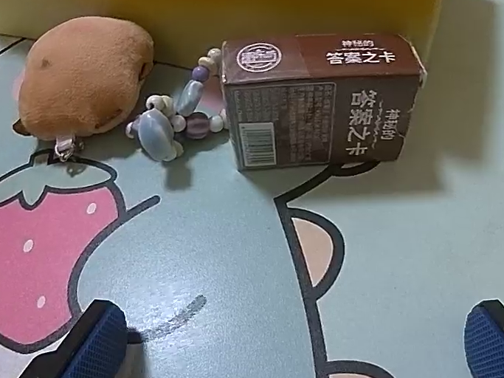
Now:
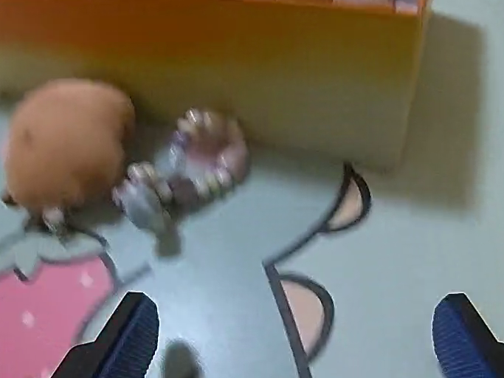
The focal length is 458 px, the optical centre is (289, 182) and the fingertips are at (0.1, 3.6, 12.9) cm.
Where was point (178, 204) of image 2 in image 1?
[191, 138]
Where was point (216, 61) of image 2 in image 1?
out of view
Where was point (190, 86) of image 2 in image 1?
[211, 26]
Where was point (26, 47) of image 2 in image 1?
out of view
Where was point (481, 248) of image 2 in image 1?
[494, 202]
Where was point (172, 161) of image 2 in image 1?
[189, 94]
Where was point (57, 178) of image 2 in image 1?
[71, 104]
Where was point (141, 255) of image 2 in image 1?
[150, 185]
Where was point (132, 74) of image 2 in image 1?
[153, 15]
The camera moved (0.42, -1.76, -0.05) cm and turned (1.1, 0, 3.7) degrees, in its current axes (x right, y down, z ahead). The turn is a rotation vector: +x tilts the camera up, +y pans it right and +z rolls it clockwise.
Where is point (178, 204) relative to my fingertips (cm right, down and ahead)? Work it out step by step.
Same point in image 1: (191, 138)
Lens distortion: small
With the camera's turn undone = (191, 138) rotated by (-1.1, 0, -3.7) degrees = (189, 153)
Shift in y = 153 − 204 = -51 px
Pixels from centre = 153 − 182 = -29 px
Depth = (focal length × move down − pixels from centre × move ahead) ÷ shift = (458 × (-1.76) − (-29) × (-0.05)) ÷ (-51) = (-806.08 − 1.45) ÷ (-51) = -807.53 ÷ (-51) = 15.8 cm
Right of the camera = (x − centre x) × depth ÷ focal length = (178 − 289) × 15.8 ÷ 458 = -3.8 cm
Down from the camera = (y − centre y) × depth ÷ focal length = (204 − 182) × 15.8 ÷ 458 = 0.8 cm
From the fingertips = (right, down, depth) − fingertips = (-3.8, 0.8, 15.8) − (0.1, 3.6, 12.9) = (-3.9, -2.8, 2.9) cm
Between the fingers? no
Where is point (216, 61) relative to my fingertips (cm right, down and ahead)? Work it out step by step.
Same point in image 1: out of view, so can't triangulate
Depth by eye ≈ 14.4 cm
Right of the camera = (x − centre x) × depth ÷ focal length = (216 − 289) × 14.4 ÷ 458 = -2.3 cm
Down from the camera = (y − centre y) × depth ÷ focal length = (61 − 182) × 14.4 ÷ 458 = -3.8 cm
From the fingertips = (right, down, depth) − fingertips = (-2.3, -3.8, 14.4) − (0.1, 3.6, 12.9) = (-2.4, -7.4, 1.5) cm
Between the fingers? no
